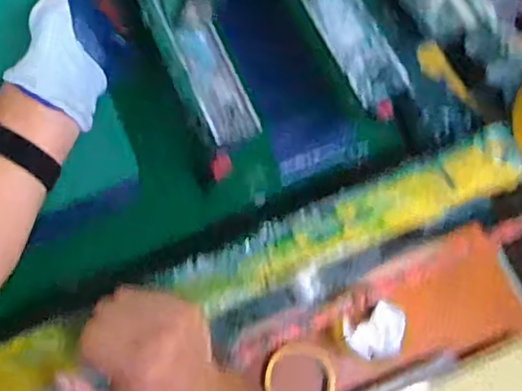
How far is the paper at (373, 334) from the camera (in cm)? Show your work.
Opposite edges: (341, 330), (406, 330)
Real size ≈ 8.6 cm
Size in pixels = 406 - 341 = 65 px
Focal length ≈ 580 px
Depth = focal length · real size / size in pixels = 580 · 8.6 / 65 = 76.7 cm
